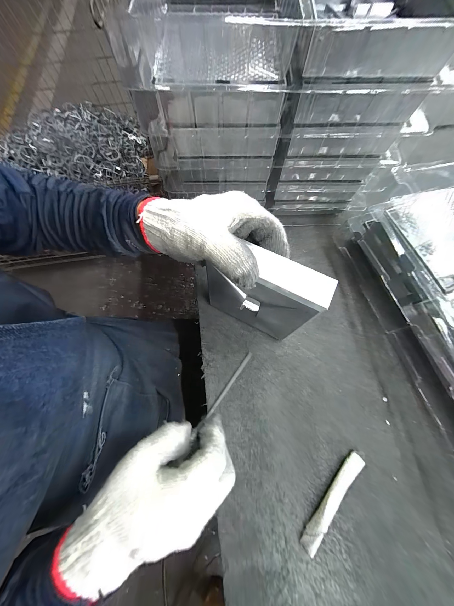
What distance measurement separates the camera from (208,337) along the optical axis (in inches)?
12.02

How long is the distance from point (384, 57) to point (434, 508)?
0.494 meters

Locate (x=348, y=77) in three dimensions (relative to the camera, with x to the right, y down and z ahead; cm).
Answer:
(12.2, -22.7, 19.5)

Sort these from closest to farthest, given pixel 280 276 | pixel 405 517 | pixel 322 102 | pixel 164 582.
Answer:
pixel 280 276, pixel 322 102, pixel 405 517, pixel 164 582

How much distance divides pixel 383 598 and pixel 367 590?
1.8cm

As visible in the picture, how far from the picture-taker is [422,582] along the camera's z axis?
0.217 m

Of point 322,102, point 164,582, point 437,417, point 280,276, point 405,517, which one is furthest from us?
point 164,582

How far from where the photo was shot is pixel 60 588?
151mm

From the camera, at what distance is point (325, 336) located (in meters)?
0.304

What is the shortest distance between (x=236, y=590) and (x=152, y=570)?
1214 mm

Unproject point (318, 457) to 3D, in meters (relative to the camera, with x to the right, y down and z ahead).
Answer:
(0.119, 0.202, 0.253)

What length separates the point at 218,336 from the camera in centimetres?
30.7

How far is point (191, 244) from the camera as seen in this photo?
0.179m

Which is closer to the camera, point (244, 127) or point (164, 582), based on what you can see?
point (244, 127)

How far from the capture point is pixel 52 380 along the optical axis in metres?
0.182

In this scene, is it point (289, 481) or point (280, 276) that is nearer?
point (280, 276)

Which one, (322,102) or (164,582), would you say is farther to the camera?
(164,582)

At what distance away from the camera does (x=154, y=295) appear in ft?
3.838

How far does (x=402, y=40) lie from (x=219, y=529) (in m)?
0.526

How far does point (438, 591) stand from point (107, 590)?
0.350 m

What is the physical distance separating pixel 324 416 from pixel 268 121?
0.385 meters

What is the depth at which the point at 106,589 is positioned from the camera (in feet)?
0.542

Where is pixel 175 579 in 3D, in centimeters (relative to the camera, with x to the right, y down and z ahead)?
(-22.5, 120.4, 84.4)
